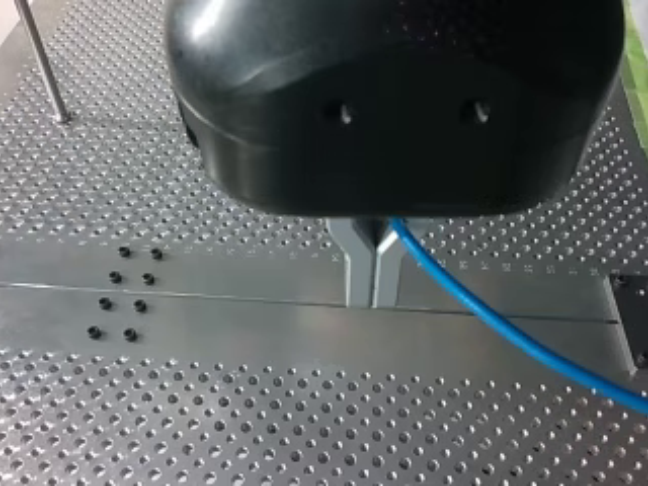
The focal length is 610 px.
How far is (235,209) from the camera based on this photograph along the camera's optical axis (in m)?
0.618

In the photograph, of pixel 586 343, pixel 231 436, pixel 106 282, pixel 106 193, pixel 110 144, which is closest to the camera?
pixel 231 436

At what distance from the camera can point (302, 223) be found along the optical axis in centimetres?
60.6

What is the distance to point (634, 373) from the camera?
49.8 centimetres

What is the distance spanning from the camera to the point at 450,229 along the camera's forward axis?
603 mm

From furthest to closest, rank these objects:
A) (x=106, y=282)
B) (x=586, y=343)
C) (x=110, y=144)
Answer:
(x=110, y=144) → (x=106, y=282) → (x=586, y=343)

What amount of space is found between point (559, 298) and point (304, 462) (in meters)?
0.271

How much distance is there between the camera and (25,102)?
73.1cm

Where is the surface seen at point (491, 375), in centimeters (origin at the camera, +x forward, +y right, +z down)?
(49.6, 13.6, 10.8)

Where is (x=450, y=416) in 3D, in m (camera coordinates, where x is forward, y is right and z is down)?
(0.476, 0.099, 0.135)

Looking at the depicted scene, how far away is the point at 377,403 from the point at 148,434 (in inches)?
6.91

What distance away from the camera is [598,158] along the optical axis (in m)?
0.677

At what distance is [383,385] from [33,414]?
27.1cm

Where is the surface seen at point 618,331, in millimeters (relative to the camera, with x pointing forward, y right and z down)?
(525, 252, 75)

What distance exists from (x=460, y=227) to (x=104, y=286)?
340mm

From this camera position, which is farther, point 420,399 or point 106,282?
point 106,282

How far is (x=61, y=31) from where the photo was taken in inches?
32.95

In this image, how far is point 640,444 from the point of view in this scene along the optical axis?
459 millimetres

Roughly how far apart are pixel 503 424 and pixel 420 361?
8.0 cm

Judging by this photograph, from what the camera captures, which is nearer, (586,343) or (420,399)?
(420,399)

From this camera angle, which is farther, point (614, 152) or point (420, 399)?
point (614, 152)

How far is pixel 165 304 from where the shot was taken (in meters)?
0.539

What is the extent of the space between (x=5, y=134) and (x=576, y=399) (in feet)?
2.094
